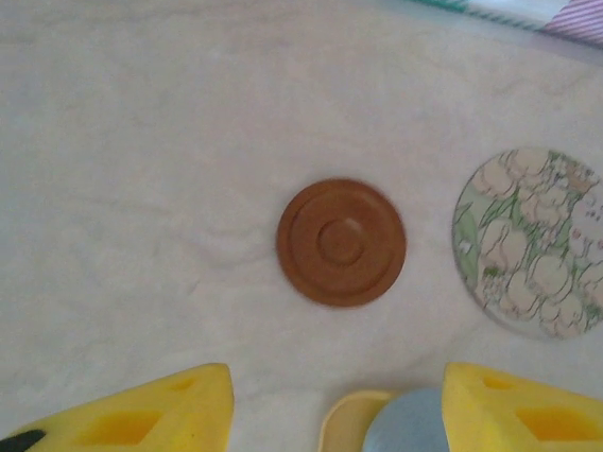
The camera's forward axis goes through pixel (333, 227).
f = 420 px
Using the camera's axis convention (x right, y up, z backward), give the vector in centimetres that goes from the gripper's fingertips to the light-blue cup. [4.7, -10.9, -18.3]
